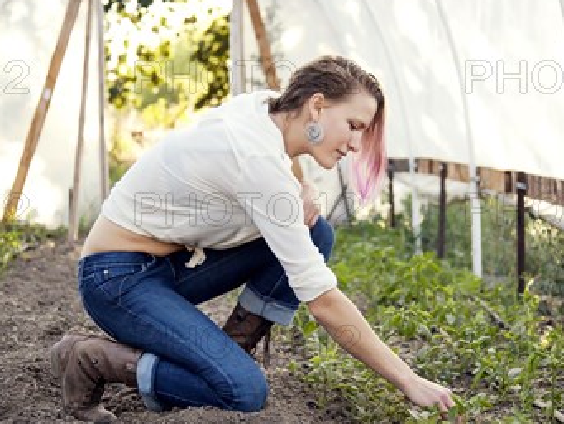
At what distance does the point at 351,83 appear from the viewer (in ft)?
10.7

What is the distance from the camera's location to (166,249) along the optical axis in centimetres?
355

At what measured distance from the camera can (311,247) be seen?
314cm

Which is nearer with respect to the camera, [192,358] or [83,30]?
[192,358]

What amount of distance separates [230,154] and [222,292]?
0.68m

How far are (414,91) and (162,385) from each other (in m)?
5.79

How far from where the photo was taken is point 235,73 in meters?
10.6

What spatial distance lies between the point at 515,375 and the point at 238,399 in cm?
99

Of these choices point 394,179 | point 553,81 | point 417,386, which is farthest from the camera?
point 394,179

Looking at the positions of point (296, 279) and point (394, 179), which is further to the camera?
point (394, 179)

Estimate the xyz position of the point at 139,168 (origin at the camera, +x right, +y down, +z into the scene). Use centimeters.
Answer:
(-43, -13, 352)

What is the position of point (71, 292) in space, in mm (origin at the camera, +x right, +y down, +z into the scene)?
(-1189, 454, 6549)

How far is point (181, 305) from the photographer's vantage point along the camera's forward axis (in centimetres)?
347

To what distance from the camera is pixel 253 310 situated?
377 cm

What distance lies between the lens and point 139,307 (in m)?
3.44

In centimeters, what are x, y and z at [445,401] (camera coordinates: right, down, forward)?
(43, 50, 302)

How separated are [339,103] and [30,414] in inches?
53.8

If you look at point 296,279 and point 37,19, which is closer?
point 296,279

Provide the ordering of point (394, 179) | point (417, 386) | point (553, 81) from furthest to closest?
point (394, 179) → point (553, 81) → point (417, 386)

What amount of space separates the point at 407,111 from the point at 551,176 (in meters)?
3.20

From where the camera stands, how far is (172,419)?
3326 millimetres

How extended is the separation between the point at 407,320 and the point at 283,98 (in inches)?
61.1

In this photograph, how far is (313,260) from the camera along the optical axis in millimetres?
3098
